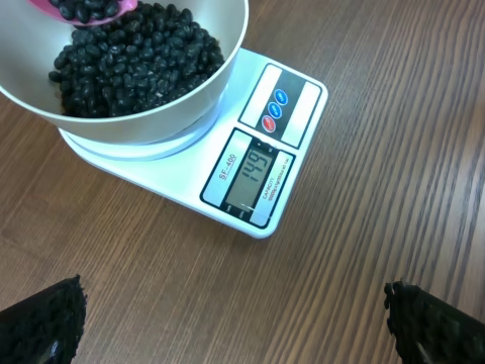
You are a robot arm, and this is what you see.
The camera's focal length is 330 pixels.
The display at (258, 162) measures 2.0 cm across.
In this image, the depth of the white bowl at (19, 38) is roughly 22.6 cm.
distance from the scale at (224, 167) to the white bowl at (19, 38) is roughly 16.9 cm
